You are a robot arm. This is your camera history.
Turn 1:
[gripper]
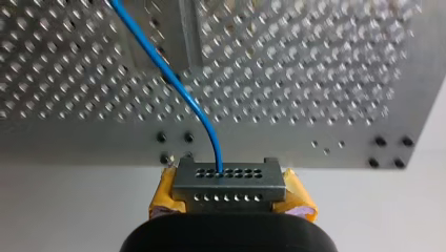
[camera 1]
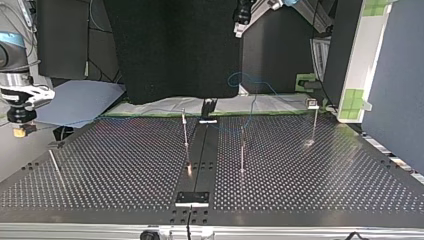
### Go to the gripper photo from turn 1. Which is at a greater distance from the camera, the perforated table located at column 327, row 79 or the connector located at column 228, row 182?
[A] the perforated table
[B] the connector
[A] the perforated table

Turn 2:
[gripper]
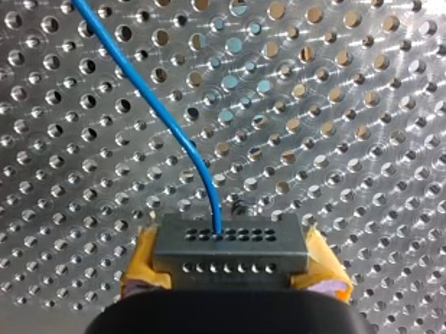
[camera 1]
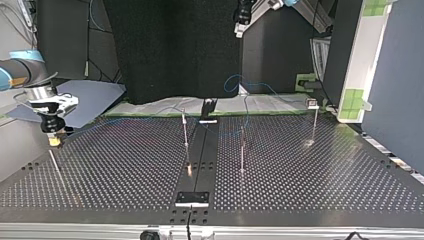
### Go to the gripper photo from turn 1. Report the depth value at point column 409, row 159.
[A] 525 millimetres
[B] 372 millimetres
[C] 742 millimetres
[B] 372 millimetres

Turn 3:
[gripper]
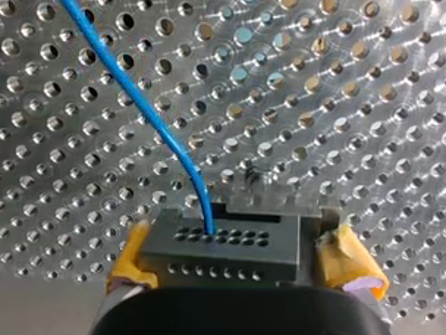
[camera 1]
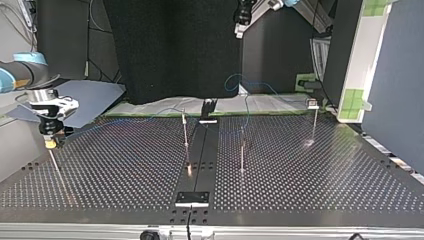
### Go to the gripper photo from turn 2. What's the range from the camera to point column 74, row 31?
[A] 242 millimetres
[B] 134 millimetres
[A] 242 millimetres

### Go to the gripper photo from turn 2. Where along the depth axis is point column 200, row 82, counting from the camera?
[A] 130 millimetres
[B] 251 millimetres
[B] 251 millimetres

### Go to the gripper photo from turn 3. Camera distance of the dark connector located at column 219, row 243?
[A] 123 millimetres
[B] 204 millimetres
[A] 123 millimetres

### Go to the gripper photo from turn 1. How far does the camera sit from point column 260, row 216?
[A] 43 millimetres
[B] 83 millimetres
[B] 83 millimetres

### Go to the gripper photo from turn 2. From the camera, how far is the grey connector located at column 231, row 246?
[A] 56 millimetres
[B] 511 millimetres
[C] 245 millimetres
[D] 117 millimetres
[D] 117 millimetres

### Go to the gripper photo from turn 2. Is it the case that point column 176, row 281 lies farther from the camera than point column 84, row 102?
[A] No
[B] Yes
[A] No

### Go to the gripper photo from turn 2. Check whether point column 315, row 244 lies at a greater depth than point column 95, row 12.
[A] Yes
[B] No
[B] No

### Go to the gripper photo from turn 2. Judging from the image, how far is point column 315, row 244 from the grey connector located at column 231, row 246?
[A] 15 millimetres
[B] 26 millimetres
[B] 26 millimetres

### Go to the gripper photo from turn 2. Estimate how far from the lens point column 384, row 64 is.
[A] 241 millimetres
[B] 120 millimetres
[A] 241 millimetres

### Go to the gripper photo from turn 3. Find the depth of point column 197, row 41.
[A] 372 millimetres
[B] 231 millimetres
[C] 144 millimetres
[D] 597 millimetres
[B] 231 millimetres

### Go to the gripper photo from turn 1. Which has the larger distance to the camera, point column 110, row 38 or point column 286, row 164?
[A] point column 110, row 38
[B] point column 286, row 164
[B] point column 286, row 164

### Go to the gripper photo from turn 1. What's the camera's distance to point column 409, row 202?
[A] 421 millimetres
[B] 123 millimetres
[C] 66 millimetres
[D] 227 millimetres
[A] 421 millimetres

